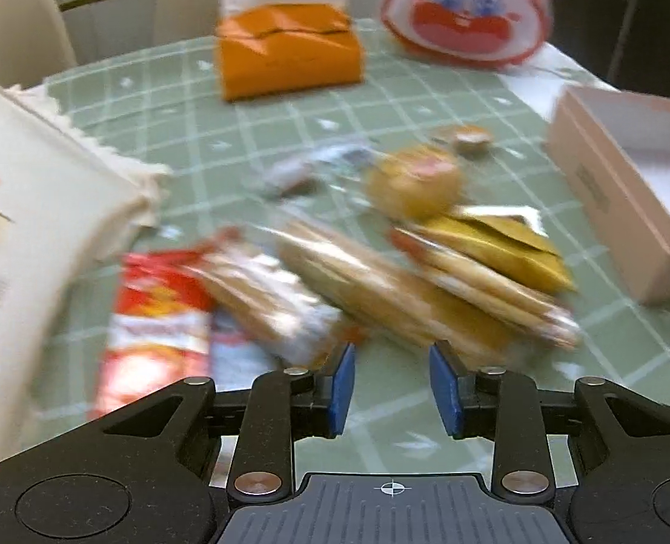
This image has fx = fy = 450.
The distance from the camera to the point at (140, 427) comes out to eighty-two millimetres.
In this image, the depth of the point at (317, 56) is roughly four hundred twenty-seven millimetres.
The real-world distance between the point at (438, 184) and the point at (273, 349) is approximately one hundred fifty-nine millimetres.
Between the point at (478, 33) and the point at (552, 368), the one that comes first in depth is the point at (552, 368).
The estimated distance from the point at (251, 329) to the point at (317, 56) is three hundred fifteen millimetres.
